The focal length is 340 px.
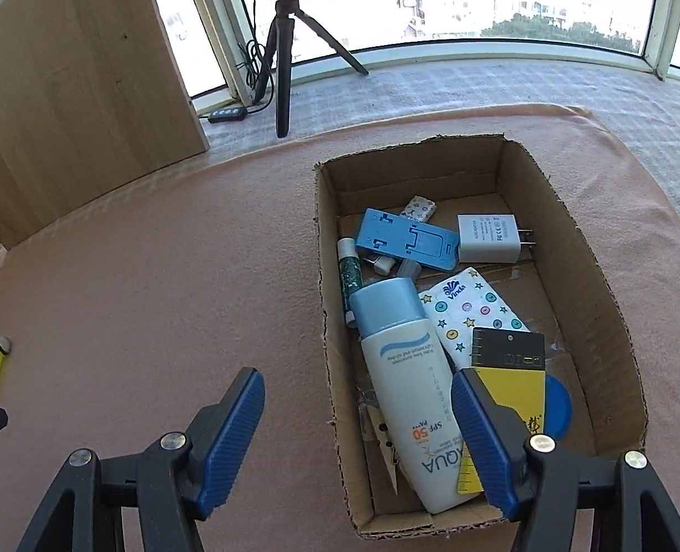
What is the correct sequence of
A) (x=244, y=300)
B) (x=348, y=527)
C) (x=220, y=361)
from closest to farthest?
(x=348, y=527), (x=220, y=361), (x=244, y=300)

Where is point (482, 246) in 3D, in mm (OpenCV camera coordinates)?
(103, -22, 235)

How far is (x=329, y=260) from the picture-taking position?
0.761ft

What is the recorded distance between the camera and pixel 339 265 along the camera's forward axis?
0.258 meters

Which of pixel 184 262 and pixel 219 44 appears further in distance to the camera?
pixel 219 44

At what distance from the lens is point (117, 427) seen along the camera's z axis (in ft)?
0.784

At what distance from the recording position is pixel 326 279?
0.699ft

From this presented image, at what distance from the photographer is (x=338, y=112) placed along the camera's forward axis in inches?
16.74

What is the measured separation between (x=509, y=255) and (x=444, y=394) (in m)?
0.122

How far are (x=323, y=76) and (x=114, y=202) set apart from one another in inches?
14.99

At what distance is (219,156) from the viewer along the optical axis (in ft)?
1.379

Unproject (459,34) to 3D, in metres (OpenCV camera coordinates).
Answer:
(0.204, -0.431, 0.472)

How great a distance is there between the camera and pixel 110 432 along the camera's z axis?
0.237 metres

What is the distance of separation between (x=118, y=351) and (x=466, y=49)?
66.2cm

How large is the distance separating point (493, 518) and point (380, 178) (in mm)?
256

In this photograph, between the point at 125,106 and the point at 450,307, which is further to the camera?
the point at 125,106

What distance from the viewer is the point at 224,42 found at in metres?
0.391
